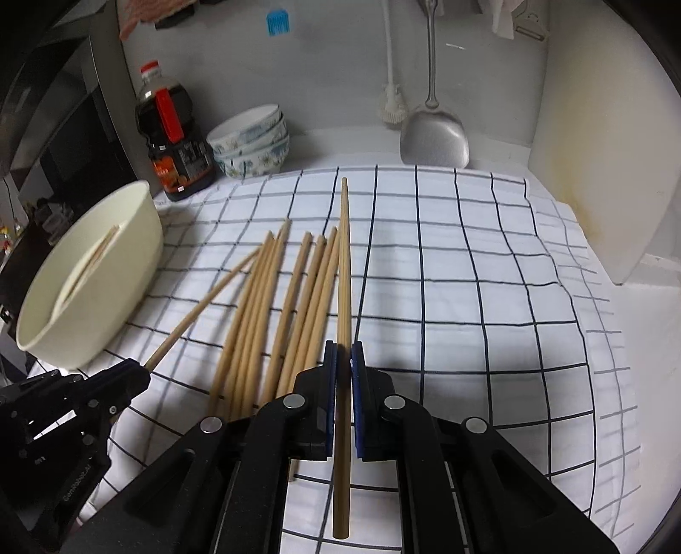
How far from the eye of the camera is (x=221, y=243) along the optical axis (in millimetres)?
268

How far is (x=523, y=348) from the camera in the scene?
0.155 m

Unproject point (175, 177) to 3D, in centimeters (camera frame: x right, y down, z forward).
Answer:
(-27.0, -18.2, 33.3)

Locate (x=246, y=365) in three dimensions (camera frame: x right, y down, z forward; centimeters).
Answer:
(-6.8, 5.3, 17.2)

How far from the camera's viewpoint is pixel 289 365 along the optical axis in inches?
6.65

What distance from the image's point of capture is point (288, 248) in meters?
0.248

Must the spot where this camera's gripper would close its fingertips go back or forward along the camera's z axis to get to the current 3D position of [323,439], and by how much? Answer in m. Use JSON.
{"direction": "back", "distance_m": 0.064}

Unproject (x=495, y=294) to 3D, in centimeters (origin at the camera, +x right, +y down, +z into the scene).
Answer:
(12.5, 0.3, 18.7)

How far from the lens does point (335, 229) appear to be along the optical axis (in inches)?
9.96

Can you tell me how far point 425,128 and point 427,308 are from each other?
0.234 metres

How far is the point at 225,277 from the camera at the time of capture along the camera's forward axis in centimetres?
23.0

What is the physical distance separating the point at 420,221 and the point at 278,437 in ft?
0.793

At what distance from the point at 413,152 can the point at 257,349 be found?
28.5cm

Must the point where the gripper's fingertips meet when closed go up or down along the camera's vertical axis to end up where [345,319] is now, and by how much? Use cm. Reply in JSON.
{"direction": "up", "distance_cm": 2.2}

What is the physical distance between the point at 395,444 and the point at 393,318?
0.414 ft

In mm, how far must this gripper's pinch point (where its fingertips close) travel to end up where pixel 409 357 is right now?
60

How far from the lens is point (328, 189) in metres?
0.287

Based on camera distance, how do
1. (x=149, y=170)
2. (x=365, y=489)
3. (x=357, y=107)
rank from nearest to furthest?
(x=365, y=489) < (x=357, y=107) < (x=149, y=170)

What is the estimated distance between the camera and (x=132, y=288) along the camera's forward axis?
204 mm

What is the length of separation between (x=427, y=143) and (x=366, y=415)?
317 millimetres

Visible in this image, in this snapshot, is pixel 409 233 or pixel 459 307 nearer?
pixel 459 307

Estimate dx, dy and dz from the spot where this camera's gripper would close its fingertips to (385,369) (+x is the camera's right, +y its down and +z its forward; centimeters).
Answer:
(2.8, 1.5, 3.6)

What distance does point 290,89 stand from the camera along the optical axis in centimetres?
31.6

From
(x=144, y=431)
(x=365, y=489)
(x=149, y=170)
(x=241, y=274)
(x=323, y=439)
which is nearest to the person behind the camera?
(x=323, y=439)

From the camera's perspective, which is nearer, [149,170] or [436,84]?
[436,84]

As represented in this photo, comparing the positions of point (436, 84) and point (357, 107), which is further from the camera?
point (357, 107)

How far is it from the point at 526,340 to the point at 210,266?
0.296 meters
